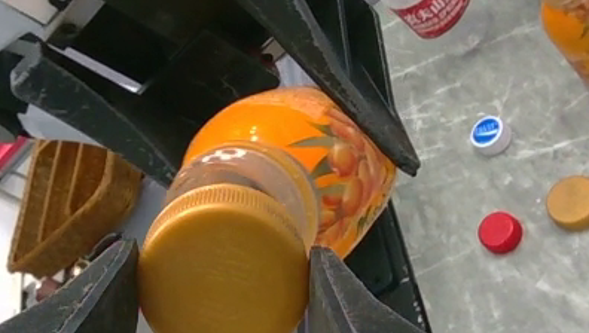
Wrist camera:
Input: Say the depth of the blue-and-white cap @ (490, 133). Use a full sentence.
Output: From where the picture was taken, the blue-and-white cap @ (490, 133) is about 556 millimetres away.
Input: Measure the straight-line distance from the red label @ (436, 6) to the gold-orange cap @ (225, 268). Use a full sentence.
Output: The distance from the red label @ (436, 6) to the gold-orange cap @ (225, 268) is 502 millimetres.
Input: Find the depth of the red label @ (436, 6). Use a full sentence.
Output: The estimated depth of the red label @ (436, 6) from the camera is 586 millimetres.
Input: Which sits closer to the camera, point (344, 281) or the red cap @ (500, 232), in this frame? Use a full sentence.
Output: Looking at point (344, 281) and the red cap @ (500, 232), the camera sits closer to point (344, 281).
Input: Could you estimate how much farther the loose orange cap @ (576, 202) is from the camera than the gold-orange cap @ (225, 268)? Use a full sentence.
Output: The depth gap between the gold-orange cap @ (225, 268) and the farther loose orange cap @ (576, 202) is 346 millimetres.
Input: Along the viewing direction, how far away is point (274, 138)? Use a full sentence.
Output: Point (274, 138) appears at a camera distance of 190 millimetres.
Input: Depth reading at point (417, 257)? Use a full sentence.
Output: Point (417, 257) sits 565 millimetres from the camera.
